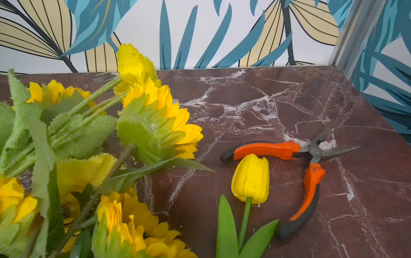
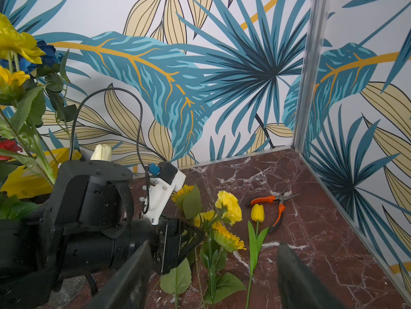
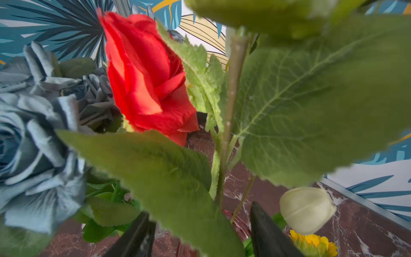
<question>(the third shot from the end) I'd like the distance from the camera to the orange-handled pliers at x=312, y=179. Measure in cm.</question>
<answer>22</answer>
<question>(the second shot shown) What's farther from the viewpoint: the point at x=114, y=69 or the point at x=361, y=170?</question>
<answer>point at x=114, y=69</answer>
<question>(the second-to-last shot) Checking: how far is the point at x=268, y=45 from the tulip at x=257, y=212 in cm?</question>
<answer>47</answer>
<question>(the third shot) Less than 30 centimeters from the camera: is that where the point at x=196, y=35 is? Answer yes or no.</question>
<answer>No.</answer>
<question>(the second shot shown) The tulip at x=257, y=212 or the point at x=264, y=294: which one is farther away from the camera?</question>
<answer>tulip at x=257, y=212</answer>
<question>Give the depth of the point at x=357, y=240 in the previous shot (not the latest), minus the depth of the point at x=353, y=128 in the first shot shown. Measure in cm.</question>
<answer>11</answer>
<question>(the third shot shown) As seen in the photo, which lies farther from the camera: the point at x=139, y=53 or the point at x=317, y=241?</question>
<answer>point at x=317, y=241</answer>
